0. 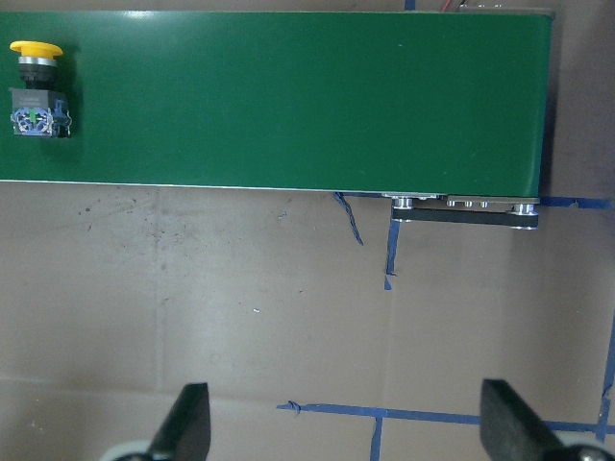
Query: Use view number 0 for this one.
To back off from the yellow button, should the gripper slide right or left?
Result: right
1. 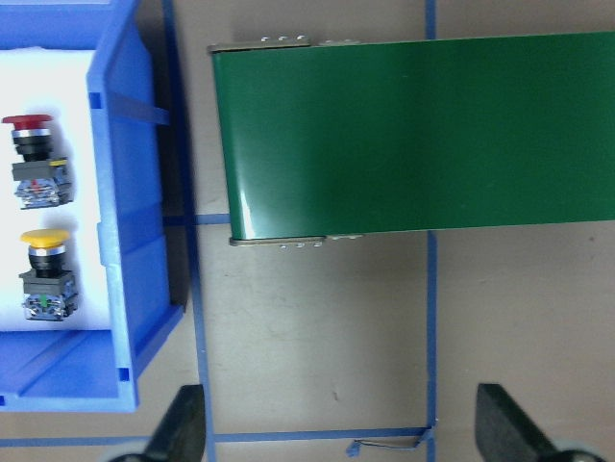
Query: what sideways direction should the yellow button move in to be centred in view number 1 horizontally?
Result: right
